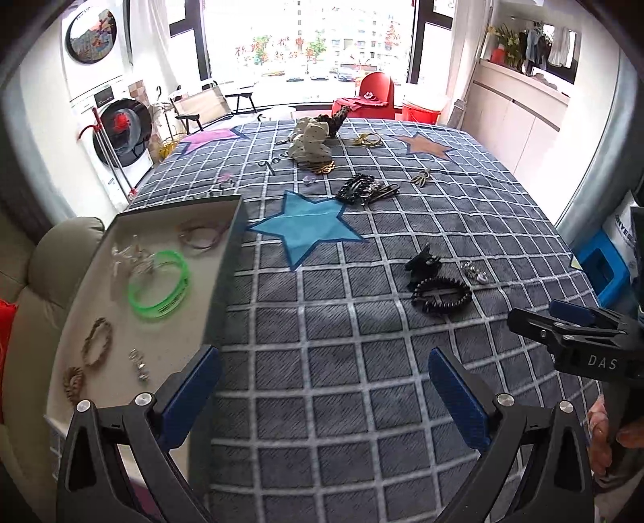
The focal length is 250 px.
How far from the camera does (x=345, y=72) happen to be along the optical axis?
1571 mm

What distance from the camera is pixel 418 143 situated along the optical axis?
17.22 inches

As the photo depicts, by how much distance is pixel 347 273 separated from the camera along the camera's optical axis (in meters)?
0.24

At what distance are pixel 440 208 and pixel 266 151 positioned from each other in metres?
0.31

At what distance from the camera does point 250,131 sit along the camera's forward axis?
480 millimetres

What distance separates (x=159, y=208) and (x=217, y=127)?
4.752 feet

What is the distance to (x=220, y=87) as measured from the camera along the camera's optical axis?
4.284 feet

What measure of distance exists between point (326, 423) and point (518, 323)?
158 mm

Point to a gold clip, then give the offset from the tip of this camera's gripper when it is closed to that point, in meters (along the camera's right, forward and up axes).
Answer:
(421, 177), offset (0.151, 0.216, 0.188)

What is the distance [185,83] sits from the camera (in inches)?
50.79

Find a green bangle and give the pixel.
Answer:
(159, 290)

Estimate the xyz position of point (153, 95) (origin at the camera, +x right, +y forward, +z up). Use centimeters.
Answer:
(-130.2, 117.1, 136.8)

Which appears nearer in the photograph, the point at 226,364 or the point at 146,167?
the point at 226,364

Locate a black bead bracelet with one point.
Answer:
(441, 296)

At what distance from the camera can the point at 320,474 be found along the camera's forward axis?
13.4cm

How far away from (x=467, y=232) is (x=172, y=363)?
355 mm

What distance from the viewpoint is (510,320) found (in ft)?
0.47

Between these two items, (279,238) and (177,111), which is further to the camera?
(177,111)

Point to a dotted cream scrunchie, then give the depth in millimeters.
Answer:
(310, 143), 346 millimeters

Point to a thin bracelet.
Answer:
(201,237)

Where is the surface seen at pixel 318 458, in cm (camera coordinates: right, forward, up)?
(-0.4, 14.2, -12.9)

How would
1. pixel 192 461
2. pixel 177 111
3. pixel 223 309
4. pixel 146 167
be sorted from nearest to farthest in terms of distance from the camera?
pixel 192 461 < pixel 223 309 < pixel 177 111 < pixel 146 167

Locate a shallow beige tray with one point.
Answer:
(226, 258)
